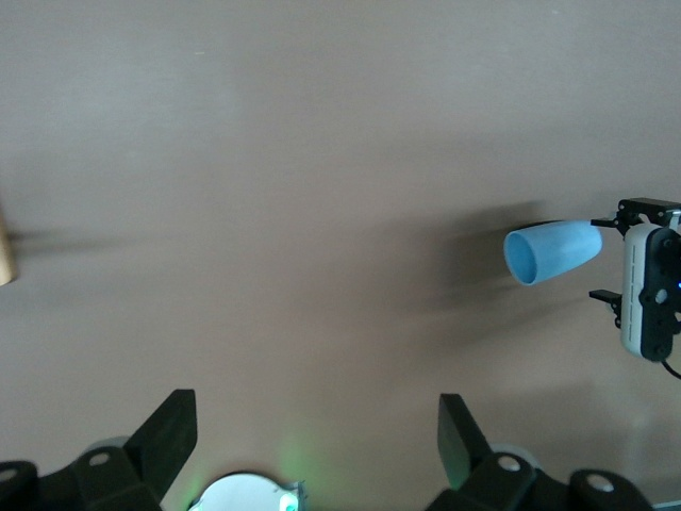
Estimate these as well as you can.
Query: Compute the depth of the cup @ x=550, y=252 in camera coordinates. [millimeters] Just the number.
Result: 510
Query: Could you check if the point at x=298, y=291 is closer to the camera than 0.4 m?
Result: no
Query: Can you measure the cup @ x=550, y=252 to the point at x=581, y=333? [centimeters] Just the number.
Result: 23.1
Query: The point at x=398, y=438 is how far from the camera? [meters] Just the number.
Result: 0.691
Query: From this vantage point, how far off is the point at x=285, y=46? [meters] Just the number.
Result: 0.487
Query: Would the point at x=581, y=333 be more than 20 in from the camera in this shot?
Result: yes
